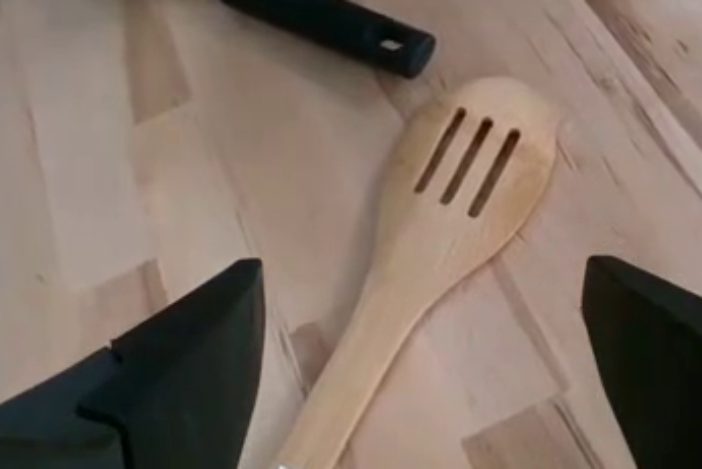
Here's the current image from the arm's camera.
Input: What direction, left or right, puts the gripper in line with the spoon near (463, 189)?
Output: Right
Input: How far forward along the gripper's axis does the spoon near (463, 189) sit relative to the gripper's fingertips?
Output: 15.0 centimeters
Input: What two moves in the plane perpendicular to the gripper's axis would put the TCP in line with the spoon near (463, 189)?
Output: 2.5 centimeters right, 4.6 centimeters down
